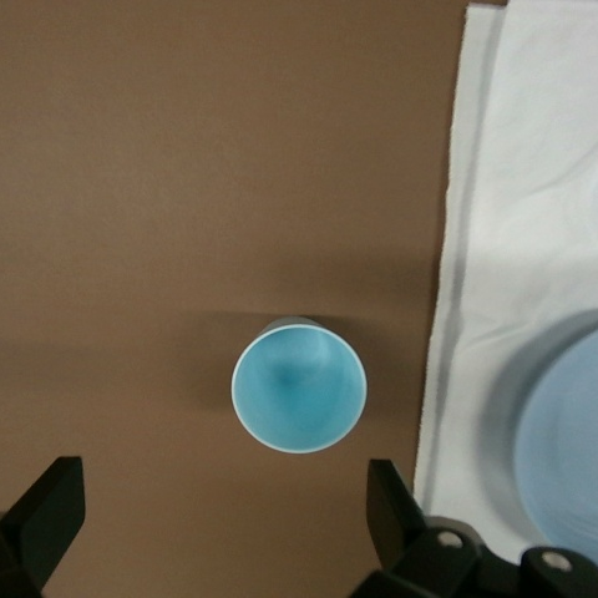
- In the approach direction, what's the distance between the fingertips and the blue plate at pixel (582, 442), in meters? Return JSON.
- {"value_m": 0.180}
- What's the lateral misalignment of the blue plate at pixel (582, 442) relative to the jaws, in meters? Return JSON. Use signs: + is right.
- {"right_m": 0.248}
